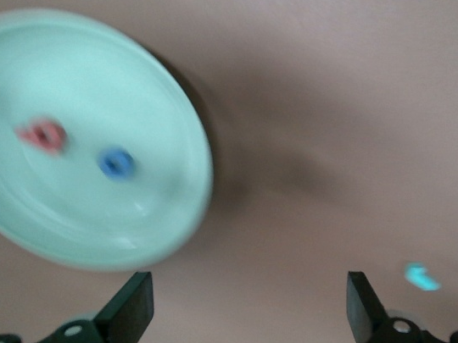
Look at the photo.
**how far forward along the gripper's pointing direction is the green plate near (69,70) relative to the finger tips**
Close to 87mm.

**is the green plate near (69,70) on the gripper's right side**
No

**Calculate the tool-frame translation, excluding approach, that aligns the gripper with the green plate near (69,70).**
It's 139mm to the left and 117mm up in the gripper's frame.

